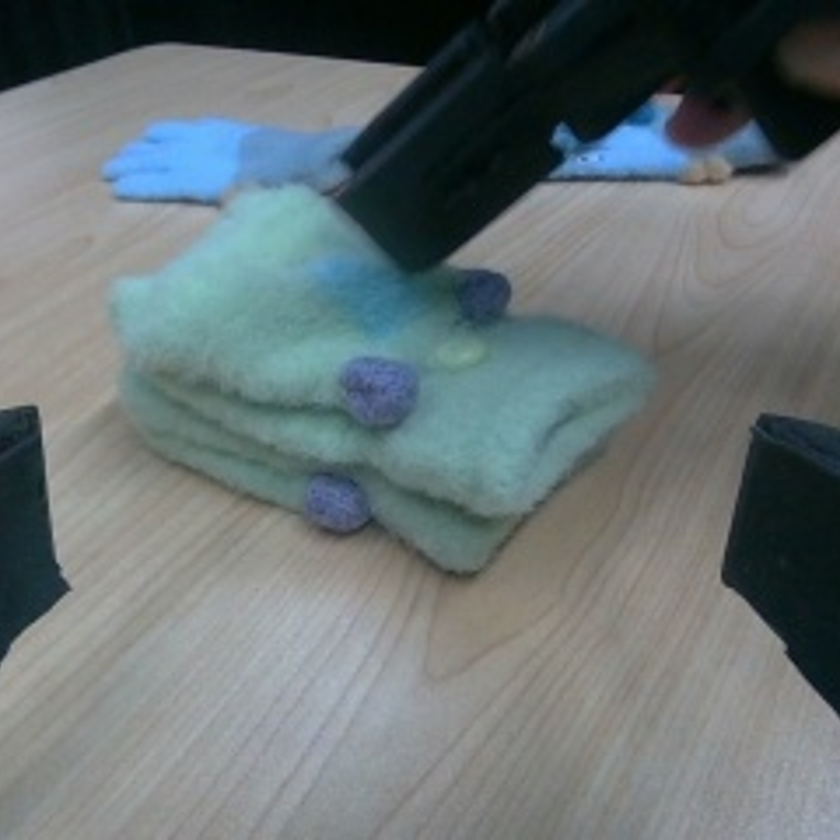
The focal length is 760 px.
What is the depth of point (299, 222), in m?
0.184
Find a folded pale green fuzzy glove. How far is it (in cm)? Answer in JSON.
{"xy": [400, 376], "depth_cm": 15.4}
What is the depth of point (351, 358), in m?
0.161
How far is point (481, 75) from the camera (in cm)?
12.9
